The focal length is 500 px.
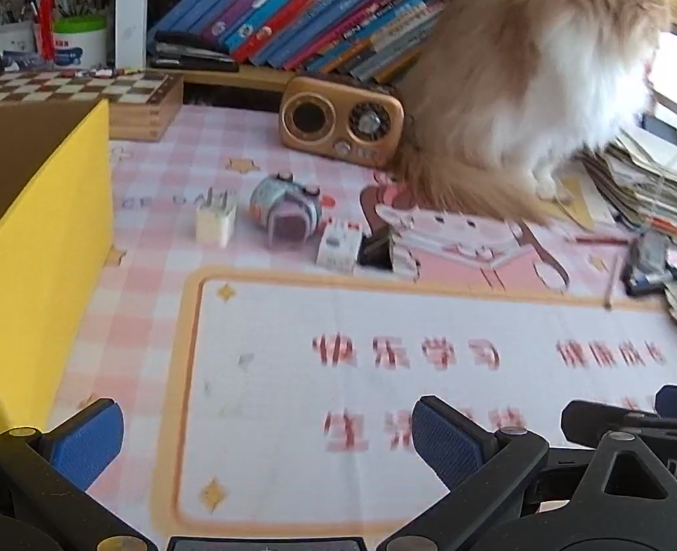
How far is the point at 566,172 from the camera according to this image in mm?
680

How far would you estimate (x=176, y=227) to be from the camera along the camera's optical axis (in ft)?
1.31

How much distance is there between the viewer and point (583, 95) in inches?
18.07

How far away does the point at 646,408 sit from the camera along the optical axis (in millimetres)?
336

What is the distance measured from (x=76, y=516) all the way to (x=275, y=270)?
0.32 meters

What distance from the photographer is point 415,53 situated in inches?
27.87

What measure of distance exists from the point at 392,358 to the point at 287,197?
0.516ft

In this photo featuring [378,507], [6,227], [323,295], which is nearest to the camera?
[6,227]

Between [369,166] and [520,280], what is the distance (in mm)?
221

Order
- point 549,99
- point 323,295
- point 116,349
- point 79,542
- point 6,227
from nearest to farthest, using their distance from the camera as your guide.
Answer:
point 79,542
point 6,227
point 116,349
point 323,295
point 549,99

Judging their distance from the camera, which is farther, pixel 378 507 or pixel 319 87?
pixel 319 87

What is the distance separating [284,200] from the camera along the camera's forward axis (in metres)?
0.40

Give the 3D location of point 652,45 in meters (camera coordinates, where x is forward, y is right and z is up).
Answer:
(0.405, 0.342, 0.239)

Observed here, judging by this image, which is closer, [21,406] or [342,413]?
[21,406]

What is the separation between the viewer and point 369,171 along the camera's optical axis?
1.839 ft

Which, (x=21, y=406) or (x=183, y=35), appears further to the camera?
(x=183, y=35)

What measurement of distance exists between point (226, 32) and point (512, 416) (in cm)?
64.5

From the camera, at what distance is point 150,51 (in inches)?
24.84

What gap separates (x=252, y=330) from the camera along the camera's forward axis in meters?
0.32

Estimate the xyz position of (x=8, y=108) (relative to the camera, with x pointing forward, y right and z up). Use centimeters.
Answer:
(28.1, -23.0, 12.3)

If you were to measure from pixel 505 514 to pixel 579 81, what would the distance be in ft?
1.65

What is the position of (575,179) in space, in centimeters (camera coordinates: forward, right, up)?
(67.3, 36.0, 14.2)

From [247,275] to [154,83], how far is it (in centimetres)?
34.9
